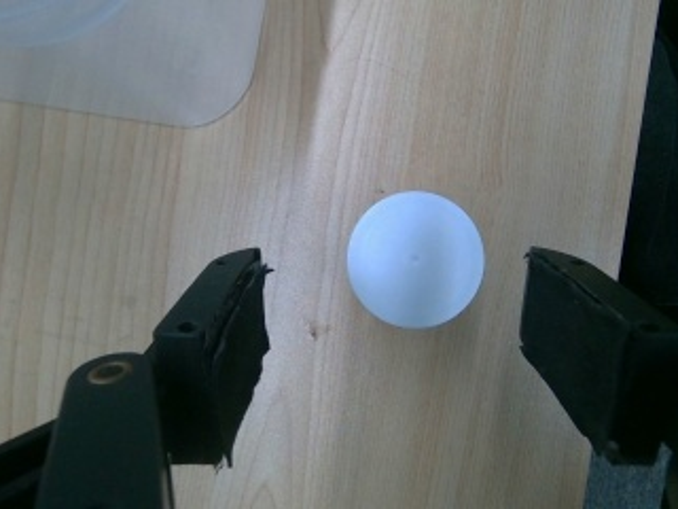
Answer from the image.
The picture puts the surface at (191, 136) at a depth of 19 cm.
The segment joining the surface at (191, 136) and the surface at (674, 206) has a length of 28 cm.
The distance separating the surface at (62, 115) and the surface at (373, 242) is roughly 16 cm.
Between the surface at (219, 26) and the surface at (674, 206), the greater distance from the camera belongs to the surface at (674, 206).
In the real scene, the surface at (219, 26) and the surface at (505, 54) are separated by 11 cm, point to point.
